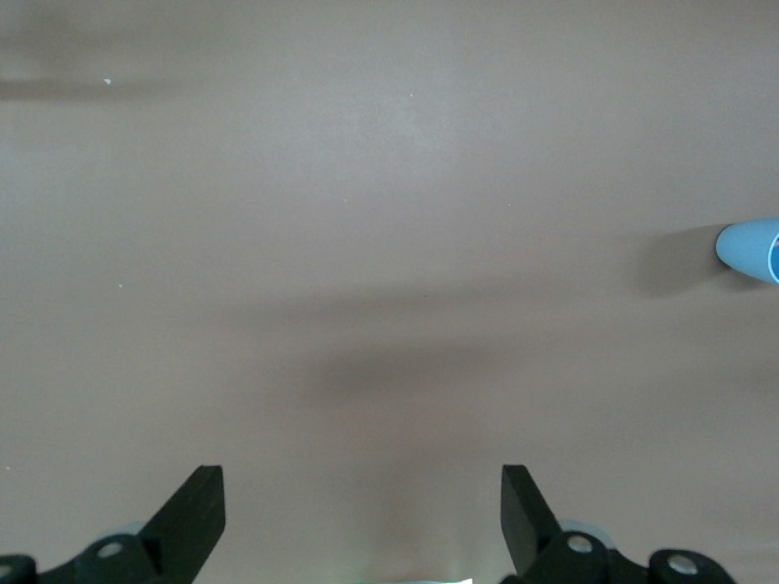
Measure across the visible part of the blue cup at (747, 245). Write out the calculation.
True size ≈ 5.8 cm
Edge pixels: (747, 222), (747, 274)
Size in pixels = 274 − 222 = 52 px
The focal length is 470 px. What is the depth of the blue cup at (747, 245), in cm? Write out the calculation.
Distance = focal length × true size / size in pixels = 470 × 5.8 / 52 = 52.4 cm
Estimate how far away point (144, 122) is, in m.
0.541
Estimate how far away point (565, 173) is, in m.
0.549
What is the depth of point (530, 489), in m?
0.132
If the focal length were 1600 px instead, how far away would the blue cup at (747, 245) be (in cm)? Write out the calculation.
Distance = focal length × true size / size in pixels = 1600 × 5.8 / 52 = 178.5 cm
